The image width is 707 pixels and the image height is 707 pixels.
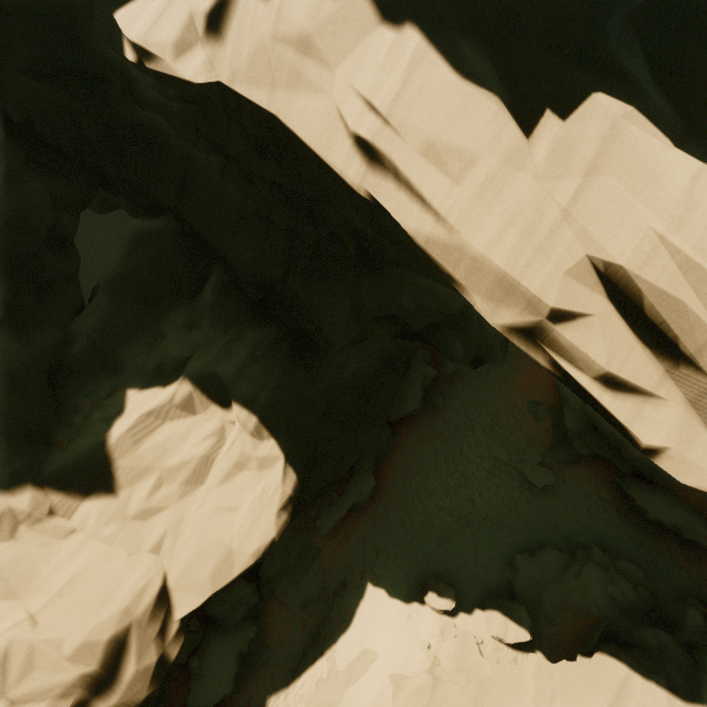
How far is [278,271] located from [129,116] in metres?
5.75

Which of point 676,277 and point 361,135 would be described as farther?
point 361,135

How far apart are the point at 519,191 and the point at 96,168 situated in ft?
45.6

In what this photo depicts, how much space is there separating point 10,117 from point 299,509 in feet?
48.9

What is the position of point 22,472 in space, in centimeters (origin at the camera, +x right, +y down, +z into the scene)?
(-870, 312, 930)

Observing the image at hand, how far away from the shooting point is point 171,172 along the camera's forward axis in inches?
439

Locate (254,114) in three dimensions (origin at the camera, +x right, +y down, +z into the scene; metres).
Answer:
(-1.95, -4.72, 6.98)

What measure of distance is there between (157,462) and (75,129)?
10.1 meters

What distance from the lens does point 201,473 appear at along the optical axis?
433 inches

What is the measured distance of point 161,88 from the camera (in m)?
7.36

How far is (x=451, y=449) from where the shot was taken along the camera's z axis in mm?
18797

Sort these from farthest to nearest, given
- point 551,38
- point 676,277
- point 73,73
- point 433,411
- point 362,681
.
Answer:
point 433,411
point 362,681
point 73,73
point 551,38
point 676,277

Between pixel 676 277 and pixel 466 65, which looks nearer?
pixel 676 277

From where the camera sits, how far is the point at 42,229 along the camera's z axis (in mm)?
10016

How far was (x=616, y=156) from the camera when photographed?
4.96 meters

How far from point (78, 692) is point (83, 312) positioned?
975 cm

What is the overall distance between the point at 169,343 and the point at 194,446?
338cm

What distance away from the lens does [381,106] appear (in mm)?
5672

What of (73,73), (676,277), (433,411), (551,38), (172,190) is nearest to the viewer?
(676,277)

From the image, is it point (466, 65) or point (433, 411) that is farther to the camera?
point (433, 411)

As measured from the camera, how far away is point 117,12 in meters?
6.45

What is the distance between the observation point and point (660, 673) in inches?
367

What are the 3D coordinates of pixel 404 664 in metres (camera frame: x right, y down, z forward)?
(1.83, 11.10, 12.62)
